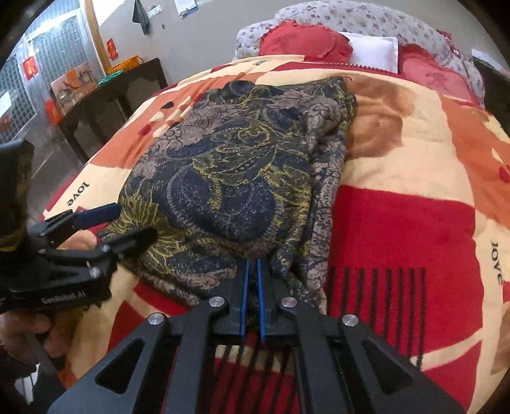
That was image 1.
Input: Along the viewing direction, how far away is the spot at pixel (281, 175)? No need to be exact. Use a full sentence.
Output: From the viewpoint of this photo, the spot at pixel (281, 175) is 121 millimetres away.
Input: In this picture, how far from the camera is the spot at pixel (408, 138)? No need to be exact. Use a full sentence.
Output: The z-distance from the camera to the spot at pixel (408, 138) is 155 millimetres.
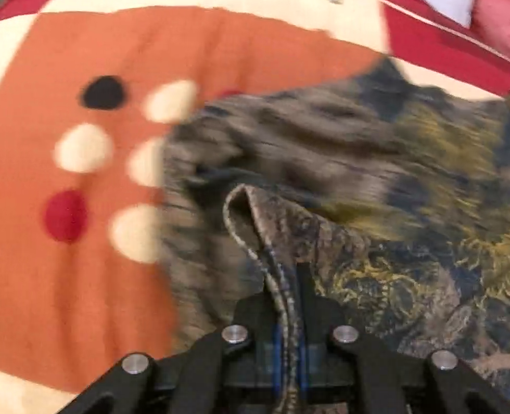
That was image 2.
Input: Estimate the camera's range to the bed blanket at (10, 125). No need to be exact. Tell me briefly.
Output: The depth of the bed blanket at (10, 125) is 165 millimetres.
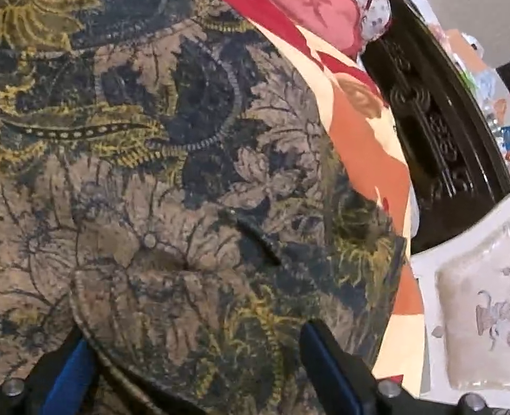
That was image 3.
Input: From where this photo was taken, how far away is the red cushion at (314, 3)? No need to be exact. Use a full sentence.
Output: The camera sees the red cushion at (314, 3) at a depth of 659 millimetres.
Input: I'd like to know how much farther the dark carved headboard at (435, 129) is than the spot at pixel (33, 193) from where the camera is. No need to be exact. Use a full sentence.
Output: The additional distance from the camera to the dark carved headboard at (435, 129), beyond the spot at pixel (33, 193), is 852 millimetres.
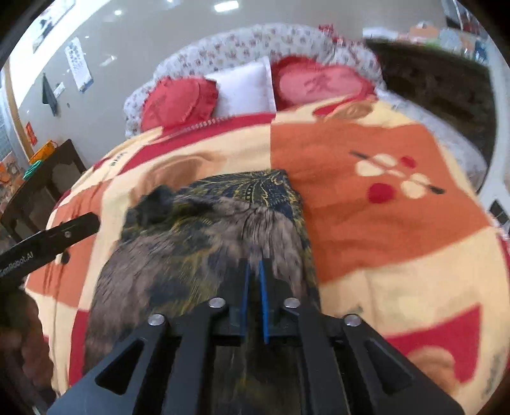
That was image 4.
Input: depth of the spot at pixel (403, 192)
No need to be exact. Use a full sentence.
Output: In this image, the depth of the spot at pixel (403, 192) is roughly 187 millimetres.
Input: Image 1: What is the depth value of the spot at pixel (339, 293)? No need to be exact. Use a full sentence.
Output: The range from the camera to the spot at pixel (339, 293) is 97 millimetres.
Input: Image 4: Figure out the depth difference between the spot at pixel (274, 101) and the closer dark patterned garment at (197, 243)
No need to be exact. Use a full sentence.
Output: The range offset of the spot at pixel (274, 101) beyond the dark patterned garment at (197, 243) is 520 millimetres.
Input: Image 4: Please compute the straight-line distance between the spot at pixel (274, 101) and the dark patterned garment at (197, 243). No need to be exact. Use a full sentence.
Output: The distance from the spot at pixel (274, 101) to the dark patterned garment at (197, 243) is 707 millimetres.
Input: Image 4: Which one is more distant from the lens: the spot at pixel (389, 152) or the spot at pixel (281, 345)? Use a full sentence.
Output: From the camera's viewpoint, the farther of the spot at pixel (389, 152) and the spot at pixel (281, 345) is the spot at pixel (389, 152).
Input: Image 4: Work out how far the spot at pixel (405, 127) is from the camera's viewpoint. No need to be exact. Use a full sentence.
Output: The camera is separated from the spot at pixel (405, 127) by 272 millimetres.
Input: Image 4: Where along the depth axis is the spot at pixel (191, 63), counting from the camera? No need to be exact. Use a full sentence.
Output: The depth at the spot at pixel (191, 63) is 674 millimetres.
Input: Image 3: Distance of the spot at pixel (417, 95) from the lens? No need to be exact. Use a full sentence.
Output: The range from the camera to the spot at pixel (417, 95) is 1014 millimetres.
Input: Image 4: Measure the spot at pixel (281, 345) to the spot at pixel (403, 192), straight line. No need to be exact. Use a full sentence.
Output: A straight line from the spot at pixel (281, 345) to the spot at pixel (403, 192) would be 224 millimetres long.
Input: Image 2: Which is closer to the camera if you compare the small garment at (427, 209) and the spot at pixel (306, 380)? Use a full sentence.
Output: Of the small garment at (427, 209) and the spot at pixel (306, 380), the shallower in depth is the spot at pixel (306, 380).
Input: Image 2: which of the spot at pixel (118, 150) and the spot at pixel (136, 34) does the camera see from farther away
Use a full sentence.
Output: Comparing the spot at pixel (136, 34) and the spot at pixel (118, 150), the more distant object is the spot at pixel (136, 34).
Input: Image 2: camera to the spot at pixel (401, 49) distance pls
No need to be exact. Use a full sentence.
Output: The spot at pixel (401, 49) lies at roughly 230 millimetres from the camera.
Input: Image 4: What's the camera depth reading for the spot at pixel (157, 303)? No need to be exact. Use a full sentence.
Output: Judging by eye, the spot at pixel (157, 303) is 124 millimetres from the camera.
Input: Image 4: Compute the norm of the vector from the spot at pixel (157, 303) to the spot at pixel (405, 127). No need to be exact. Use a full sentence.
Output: The distance separating the spot at pixel (157, 303) and the spot at pixel (405, 127) is roughly 462 millimetres.
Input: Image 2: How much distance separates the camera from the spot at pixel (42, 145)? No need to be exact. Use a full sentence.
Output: The camera sees the spot at pixel (42, 145) at a depth of 163 millimetres.
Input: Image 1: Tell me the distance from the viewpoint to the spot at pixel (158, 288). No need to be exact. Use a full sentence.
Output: The distance from the camera to the spot at pixel (158, 288) is 122 millimetres.
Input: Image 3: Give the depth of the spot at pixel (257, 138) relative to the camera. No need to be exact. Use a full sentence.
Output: Looking through the camera, the spot at pixel (257, 138) is about 184 millimetres away.
